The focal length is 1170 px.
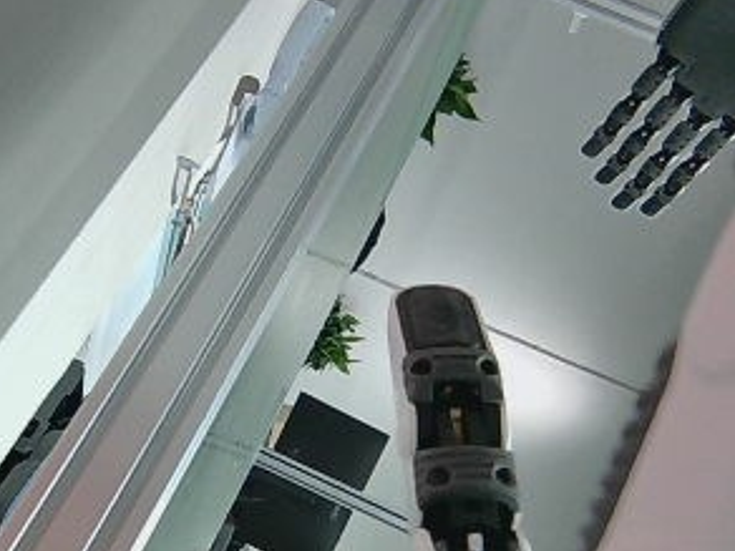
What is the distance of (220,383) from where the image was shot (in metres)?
0.397

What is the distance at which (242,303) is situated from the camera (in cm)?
42.9

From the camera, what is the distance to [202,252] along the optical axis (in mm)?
442

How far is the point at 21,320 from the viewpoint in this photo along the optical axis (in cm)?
82.4

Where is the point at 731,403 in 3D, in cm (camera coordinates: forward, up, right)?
(8.8, -0.9, 2.6)

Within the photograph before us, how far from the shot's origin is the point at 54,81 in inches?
27.56

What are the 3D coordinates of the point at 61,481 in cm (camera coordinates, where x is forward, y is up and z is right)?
(35.6, -6.5, -9.6)

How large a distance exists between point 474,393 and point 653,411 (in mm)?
116

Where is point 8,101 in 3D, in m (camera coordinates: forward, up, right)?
(0.646, 0.098, -0.200)

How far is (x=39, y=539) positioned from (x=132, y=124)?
59.7 centimetres

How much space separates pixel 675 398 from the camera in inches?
3.60

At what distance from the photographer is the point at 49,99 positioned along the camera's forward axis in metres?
0.702

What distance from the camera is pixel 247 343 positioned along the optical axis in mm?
416

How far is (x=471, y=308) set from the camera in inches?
8.66
